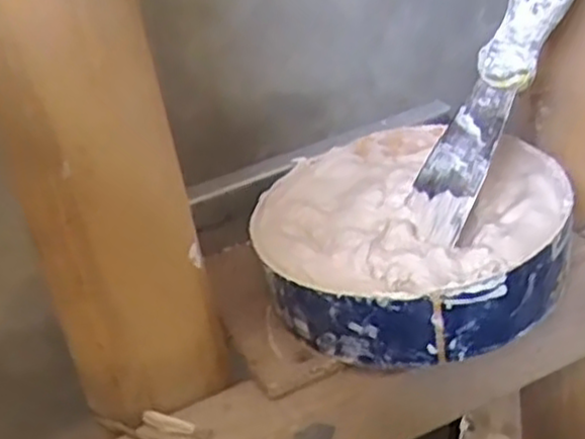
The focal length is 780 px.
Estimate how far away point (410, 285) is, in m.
0.346
